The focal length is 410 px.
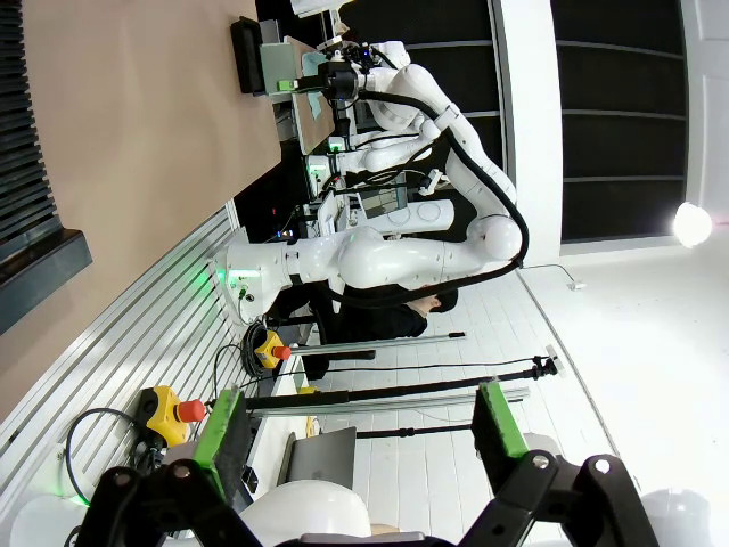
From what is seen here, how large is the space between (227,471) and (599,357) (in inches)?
158.08

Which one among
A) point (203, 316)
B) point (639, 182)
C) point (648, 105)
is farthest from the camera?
point (639, 182)

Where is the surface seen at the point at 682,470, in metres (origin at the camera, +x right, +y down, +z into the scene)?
(2.323, 1.384, 2.114)

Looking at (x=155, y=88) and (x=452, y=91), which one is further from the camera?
(x=452, y=91)

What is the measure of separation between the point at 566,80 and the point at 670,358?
136.06 inches

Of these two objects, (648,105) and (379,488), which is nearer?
(379,488)

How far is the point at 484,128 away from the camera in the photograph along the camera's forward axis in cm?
464.5

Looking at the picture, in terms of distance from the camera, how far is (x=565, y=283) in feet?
15.123

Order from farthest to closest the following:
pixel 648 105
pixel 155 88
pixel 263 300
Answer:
pixel 648 105
pixel 263 300
pixel 155 88

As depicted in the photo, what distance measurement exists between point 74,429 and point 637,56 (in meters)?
6.213

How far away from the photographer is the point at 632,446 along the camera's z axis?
2.442 meters

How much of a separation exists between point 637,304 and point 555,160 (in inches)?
78.64

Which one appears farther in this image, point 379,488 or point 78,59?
point 379,488

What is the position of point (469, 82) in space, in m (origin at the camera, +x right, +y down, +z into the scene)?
(1.258, -2.332, 4.397)

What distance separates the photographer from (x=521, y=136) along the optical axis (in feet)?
14.523

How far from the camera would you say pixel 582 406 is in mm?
2921

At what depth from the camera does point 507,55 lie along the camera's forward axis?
3972 millimetres

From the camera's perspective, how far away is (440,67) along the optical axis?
4.332m

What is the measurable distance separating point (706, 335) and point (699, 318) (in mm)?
316

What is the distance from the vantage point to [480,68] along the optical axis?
4.308 metres

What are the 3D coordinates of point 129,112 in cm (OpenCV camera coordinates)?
(-28.2, -20.1, 41.2)

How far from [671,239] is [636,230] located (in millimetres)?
716

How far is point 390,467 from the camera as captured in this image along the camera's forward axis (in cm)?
271.7
